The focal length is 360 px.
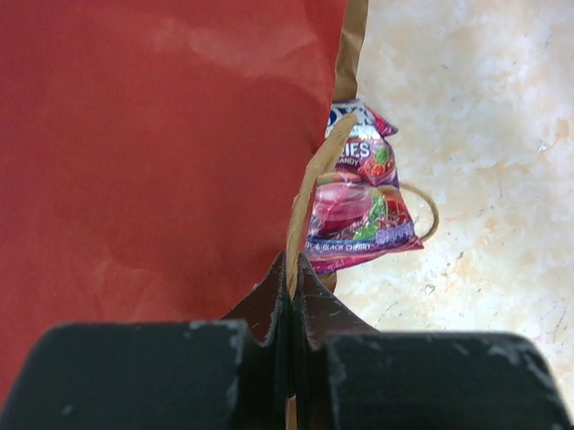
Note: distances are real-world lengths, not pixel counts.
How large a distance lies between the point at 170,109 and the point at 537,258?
34.4 cm

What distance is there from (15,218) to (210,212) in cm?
10.4

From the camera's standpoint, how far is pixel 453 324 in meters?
0.327

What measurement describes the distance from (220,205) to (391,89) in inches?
8.88

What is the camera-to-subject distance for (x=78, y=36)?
174 mm

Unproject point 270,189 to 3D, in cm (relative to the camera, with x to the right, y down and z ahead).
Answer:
(-0.8, -1.2, 17.2)

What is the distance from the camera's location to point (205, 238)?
176mm

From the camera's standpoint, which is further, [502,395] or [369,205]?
[369,205]

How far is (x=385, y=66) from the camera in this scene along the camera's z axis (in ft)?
1.062

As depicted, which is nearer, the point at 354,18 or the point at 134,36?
the point at 134,36

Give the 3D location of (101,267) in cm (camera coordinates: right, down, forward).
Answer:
(-9.3, 2.6, 17.7)

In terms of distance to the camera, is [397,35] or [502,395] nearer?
[502,395]

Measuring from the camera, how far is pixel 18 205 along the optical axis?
18.4 centimetres

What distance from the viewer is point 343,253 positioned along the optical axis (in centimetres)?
28.6

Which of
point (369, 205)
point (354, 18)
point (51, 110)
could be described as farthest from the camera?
point (369, 205)

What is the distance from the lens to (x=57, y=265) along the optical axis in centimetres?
17.6

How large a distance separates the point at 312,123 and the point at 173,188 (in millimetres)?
76

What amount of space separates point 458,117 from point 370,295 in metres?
0.183

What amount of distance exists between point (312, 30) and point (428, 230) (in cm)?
22.0

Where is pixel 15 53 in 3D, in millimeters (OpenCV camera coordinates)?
(-137, -81, 179)

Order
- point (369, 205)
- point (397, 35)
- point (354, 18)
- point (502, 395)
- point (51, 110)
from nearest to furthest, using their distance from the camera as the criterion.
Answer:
point (502, 395) → point (51, 110) → point (354, 18) → point (369, 205) → point (397, 35)

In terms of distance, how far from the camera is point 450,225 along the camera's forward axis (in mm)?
326

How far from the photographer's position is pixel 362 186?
28.2 cm
